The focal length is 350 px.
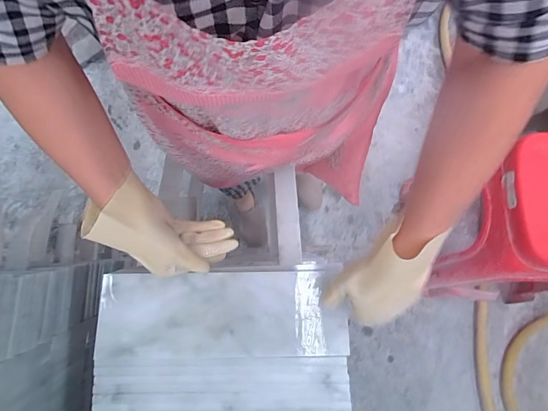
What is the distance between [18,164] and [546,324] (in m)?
1.782

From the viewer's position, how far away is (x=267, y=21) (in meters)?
0.203

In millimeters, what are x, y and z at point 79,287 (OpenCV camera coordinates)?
(-334, 141, 604)

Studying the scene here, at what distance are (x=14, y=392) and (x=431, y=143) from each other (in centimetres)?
56.9

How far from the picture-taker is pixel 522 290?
1065mm

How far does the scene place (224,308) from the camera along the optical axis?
43.7cm

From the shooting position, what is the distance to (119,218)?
1.169ft

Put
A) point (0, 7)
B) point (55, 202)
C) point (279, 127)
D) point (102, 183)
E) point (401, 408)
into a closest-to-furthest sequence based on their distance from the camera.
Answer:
point (0, 7) < point (102, 183) < point (279, 127) < point (55, 202) < point (401, 408)

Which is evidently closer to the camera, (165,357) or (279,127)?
(279,127)

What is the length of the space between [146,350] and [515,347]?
3.763 ft

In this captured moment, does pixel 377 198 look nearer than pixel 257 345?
No

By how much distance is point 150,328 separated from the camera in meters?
0.422

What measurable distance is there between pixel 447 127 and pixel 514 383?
1131mm

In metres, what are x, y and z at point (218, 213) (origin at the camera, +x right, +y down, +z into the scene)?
(-0.179, 0.027, 1.133)

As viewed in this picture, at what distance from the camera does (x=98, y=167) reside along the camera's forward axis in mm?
338

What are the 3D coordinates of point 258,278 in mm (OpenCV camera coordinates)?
(-19, 92, 445)

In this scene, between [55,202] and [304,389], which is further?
[55,202]

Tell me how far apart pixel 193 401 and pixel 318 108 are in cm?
36.6

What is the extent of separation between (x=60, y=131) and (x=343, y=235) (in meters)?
0.952

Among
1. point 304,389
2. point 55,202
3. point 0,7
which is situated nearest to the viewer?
point 0,7

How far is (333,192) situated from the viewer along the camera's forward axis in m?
1.178

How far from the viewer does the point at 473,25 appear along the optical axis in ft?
0.772

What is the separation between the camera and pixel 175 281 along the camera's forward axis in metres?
0.439
